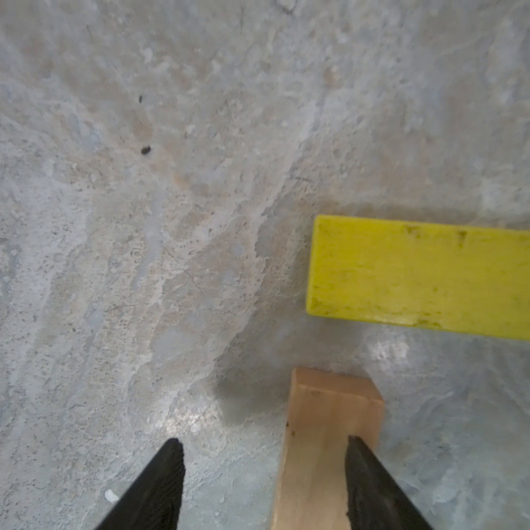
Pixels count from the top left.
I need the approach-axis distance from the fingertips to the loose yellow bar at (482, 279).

0.015m

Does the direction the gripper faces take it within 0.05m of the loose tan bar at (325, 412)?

yes

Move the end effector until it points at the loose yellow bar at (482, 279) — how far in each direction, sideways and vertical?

0.064m right and 0.050m up

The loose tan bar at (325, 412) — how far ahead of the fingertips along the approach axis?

0.007m

